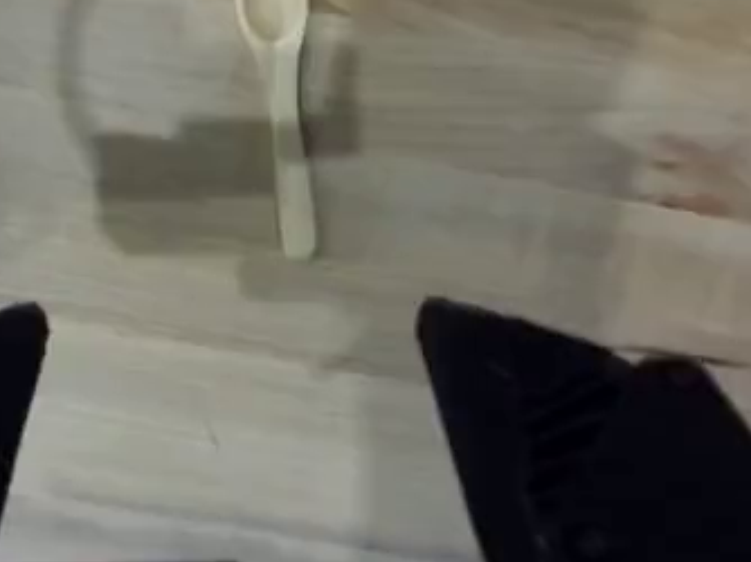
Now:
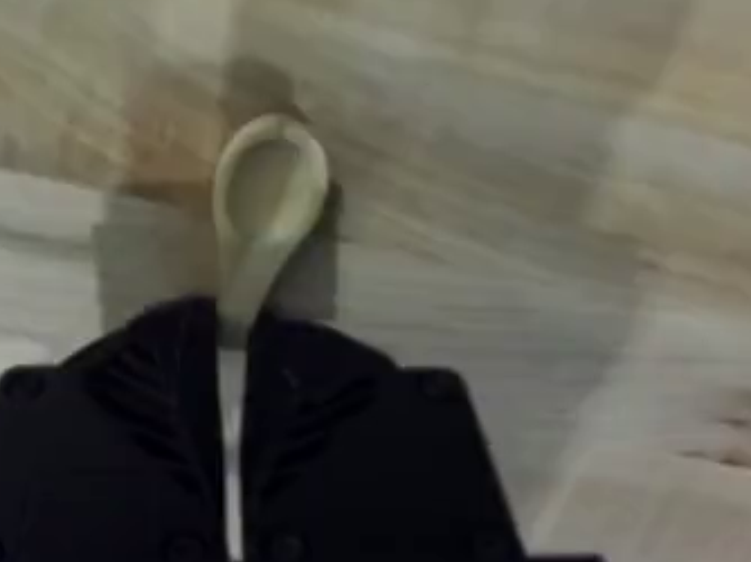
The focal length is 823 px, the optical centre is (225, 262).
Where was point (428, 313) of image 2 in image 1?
[413, 75]
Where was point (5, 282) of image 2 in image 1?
[113, 63]
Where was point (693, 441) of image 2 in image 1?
[635, 186]
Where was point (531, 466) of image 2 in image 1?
[510, 215]
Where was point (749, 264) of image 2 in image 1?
[646, 20]
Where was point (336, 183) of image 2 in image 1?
out of view
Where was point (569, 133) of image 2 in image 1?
out of view
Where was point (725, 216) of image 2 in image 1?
out of view
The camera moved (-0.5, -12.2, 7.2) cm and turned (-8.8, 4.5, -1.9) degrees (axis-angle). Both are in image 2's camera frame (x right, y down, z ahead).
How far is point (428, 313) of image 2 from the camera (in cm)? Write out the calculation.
Same point in image 1: (413, 75)
Lens distortion: small
Without the rotation = (413, 75) rotated by (8.8, -4.5, 1.9) degrees = (362, -54)
Parallax in y = -54 - 313 = -367 px
Pixels from centre = -54 - 262 = -316 px
Depth = (focal length × move down - pixels from centre × move ahead) / parallax = (823 × (-12.2) - (-316) × 7.2) / (-367) = (-10040.6 - (-2275.2)) / (-367) = -7765.4 / (-367) = 21.2 cm
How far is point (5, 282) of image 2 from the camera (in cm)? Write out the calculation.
Same point in image 1: (113, 63)
Lens distortion: small
Without the rotation = (113, 63) rotated by (8.8, -4.5, 1.9) degrees = (48, -86)
Parallax in y = -86 - 282 = -368 px
Pixels from centre = -86 - 262 = -348 px
Depth = (focal length × move down - pixels from centre × move ahead) / parallax = (823 × (-12.2) - (-348) × 7.2) / (-368) = (-10040.6 - (-2505.6)) / (-368) = -7535 / (-368) = 20.5 cm
